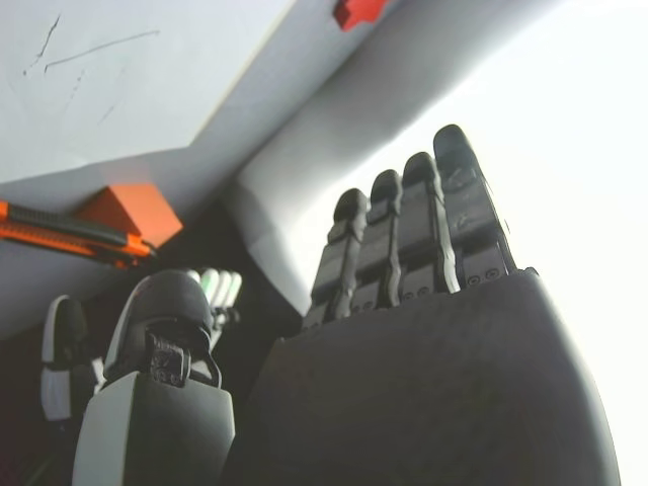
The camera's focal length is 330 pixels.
| pixel 589,219 depth from viewpoint | 39.3 cm |
| pixel 67,69 depth from viewpoint | 16.7 cm |
| pixel 204,182 depth from viewpoint | 47.3 cm |
| pixel 337,43 depth from viewpoint | 33.2 cm |
